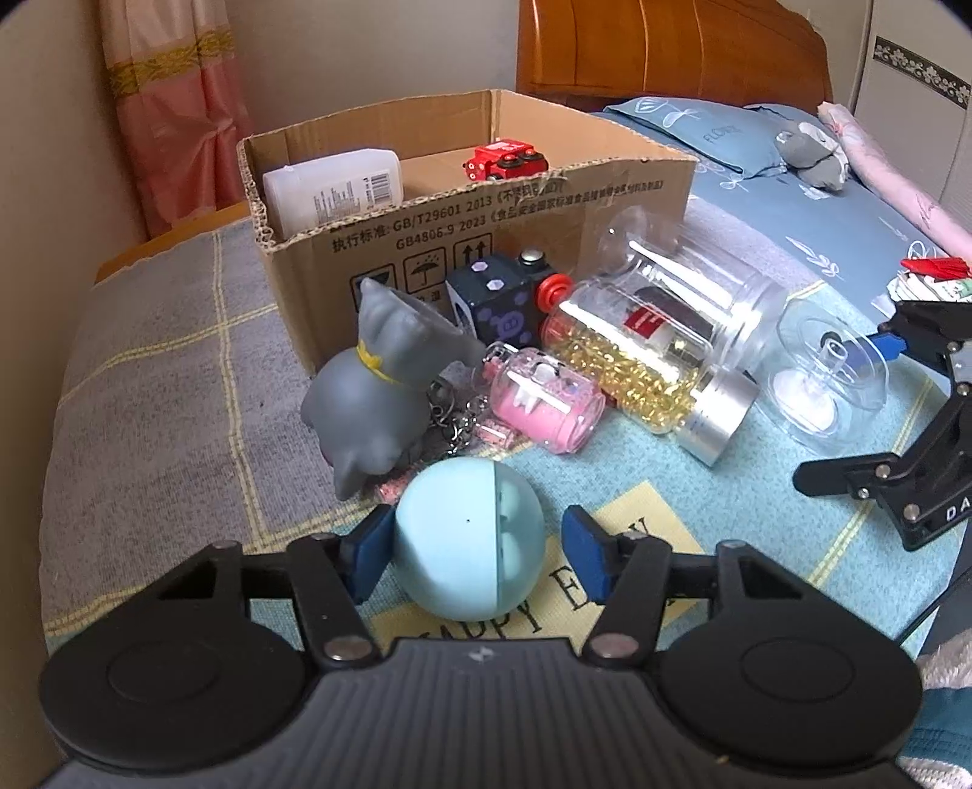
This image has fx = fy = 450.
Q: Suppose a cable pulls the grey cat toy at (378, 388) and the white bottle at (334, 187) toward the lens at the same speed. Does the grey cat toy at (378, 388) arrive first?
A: Yes.
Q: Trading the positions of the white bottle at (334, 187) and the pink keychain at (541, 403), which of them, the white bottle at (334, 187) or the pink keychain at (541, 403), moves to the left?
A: The pink keychain.
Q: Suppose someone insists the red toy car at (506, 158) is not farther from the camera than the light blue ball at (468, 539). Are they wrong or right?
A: Wrong.
